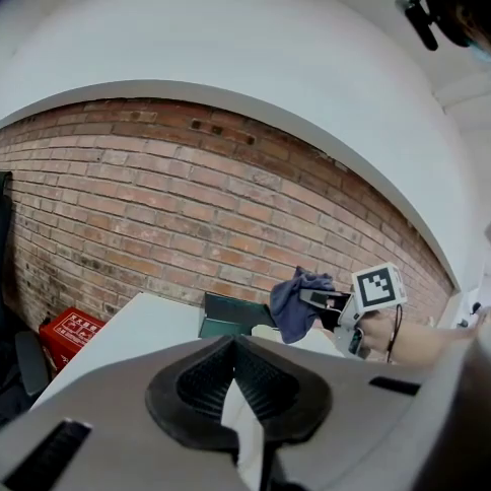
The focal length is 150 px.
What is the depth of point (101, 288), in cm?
50.8
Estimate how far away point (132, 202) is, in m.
0.458
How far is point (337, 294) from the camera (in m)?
0.235
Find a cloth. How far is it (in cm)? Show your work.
Location: (298, 303)
Endpoints: (273, 287), (318, 315)
Apparent span = √((318 - 273)² + (315 - 287)²) = 53 px
Physical span ≈ 11.8 cm
Depth = focal length × physical span / apparent span = 150 × 11.8 / 53 = 33.4 cm
